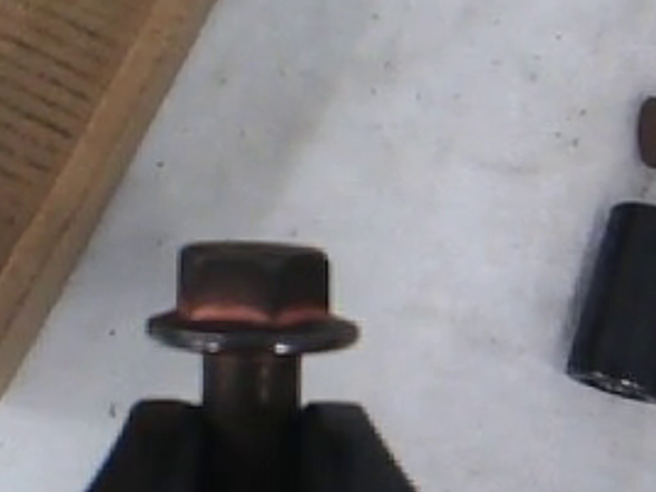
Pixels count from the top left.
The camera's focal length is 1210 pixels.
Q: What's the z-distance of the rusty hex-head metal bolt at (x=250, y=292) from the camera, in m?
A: about 0.108 m
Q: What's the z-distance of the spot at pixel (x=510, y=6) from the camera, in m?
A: about 0.246 m
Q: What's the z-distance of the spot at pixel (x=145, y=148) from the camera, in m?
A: about 0.237 m
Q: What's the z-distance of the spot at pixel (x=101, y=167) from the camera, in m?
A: about 0.201 m
